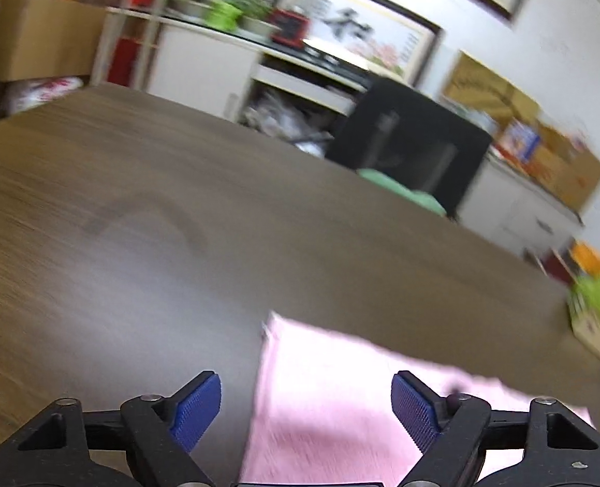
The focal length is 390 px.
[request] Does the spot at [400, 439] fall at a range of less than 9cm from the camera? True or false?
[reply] False.
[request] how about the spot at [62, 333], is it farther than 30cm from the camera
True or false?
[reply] False.
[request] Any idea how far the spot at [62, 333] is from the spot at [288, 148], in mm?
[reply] 440mm.
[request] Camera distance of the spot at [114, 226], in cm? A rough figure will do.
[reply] 26cm.
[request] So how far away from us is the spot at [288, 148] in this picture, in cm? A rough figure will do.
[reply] 56cm.
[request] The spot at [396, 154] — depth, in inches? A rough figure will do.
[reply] 45in.
